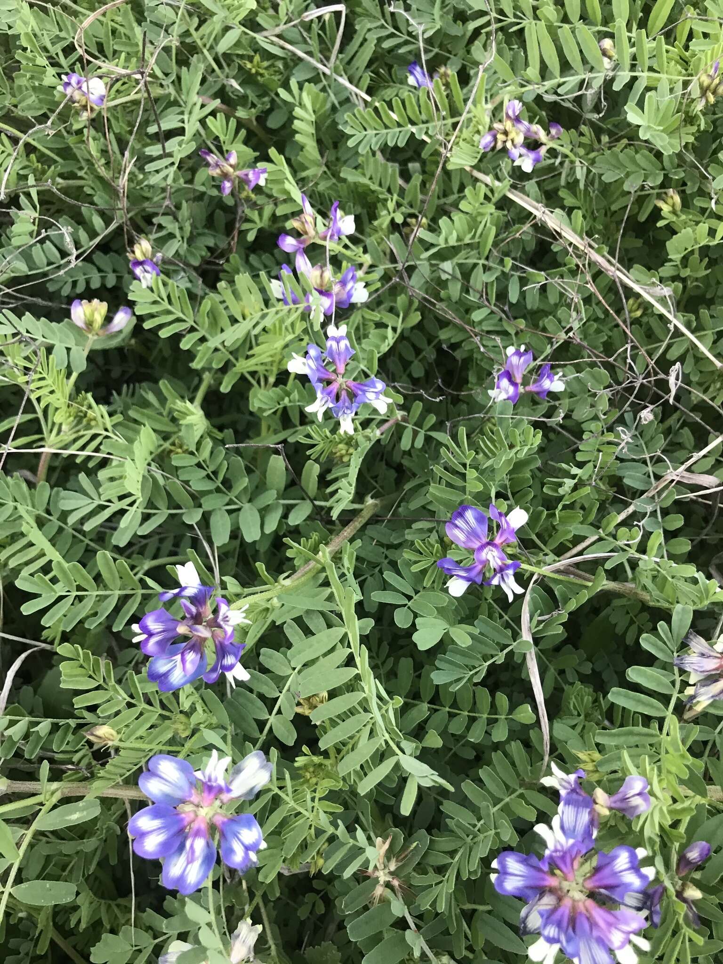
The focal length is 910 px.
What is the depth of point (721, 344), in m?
0.246
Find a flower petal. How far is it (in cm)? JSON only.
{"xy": [168, 780], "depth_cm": 17.9}
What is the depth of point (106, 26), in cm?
26.7
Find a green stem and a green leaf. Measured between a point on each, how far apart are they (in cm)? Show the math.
Green stem: at (318, 563), depth: about 20.2 cm
Green leaf: at (68, 815), depth: about 19.3 cm
Offset across the image: about 7.4 cm
Depth offset = 20.2 - 19.3 = 0.9 cm
Distance = sqrt(offset across the image^2 + depth offset^2) = sqrt(7.4^2 + 0.9^2) = 7.5 cm
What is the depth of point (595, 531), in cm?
21.8
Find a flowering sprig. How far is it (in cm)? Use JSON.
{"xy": [197, 816], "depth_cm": 17.9}
